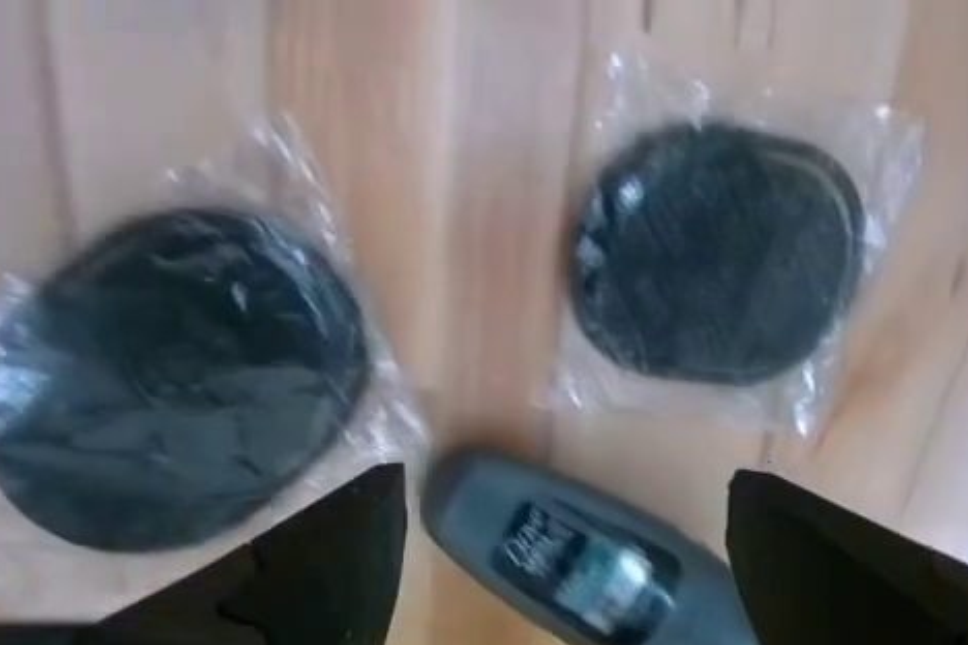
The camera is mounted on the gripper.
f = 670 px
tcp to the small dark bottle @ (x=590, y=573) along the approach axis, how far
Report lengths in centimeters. 6 cm
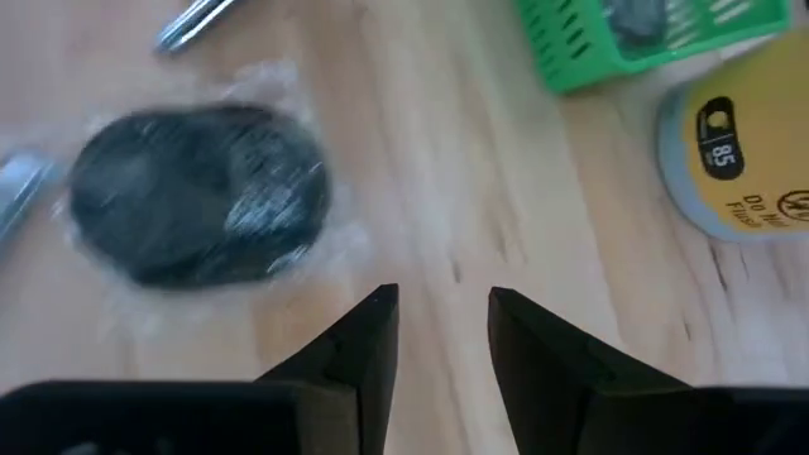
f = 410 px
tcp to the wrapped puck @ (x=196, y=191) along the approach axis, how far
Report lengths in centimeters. 6 cm
